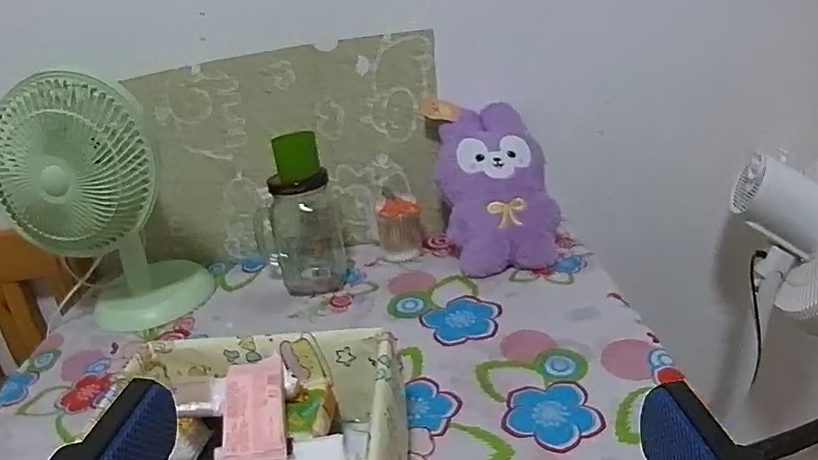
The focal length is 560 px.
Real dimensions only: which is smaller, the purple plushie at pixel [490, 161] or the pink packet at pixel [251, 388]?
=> the pink packet
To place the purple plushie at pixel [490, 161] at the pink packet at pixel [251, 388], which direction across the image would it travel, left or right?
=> left
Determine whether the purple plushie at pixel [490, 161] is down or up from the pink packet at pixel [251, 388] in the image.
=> up
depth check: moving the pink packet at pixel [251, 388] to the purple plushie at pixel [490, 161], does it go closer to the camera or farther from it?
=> farther
